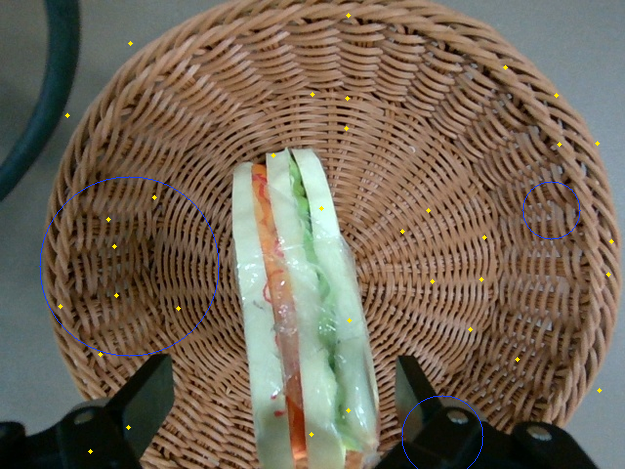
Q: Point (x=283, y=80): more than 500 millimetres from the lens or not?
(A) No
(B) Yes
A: A
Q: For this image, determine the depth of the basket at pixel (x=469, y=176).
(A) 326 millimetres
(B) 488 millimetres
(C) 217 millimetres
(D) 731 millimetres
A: C
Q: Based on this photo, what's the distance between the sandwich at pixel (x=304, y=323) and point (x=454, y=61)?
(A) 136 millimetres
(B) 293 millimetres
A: A
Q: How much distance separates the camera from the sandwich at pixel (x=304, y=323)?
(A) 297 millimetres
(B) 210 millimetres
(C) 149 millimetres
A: C
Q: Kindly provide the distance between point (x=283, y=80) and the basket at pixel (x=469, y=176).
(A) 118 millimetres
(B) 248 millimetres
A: A
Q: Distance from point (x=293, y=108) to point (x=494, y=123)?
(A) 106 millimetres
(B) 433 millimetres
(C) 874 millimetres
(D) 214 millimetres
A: A
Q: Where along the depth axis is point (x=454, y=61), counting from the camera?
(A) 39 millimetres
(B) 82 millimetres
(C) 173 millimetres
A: C
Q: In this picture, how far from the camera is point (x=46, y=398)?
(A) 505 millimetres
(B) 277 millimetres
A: B
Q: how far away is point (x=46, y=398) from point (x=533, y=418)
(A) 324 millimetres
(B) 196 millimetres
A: A
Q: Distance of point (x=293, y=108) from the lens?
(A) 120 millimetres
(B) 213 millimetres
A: B
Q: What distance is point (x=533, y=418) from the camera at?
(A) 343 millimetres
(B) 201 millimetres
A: B
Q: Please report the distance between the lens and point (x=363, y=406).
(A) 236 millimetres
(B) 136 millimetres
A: B
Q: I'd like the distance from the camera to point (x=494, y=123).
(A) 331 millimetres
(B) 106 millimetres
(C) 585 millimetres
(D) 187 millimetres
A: D
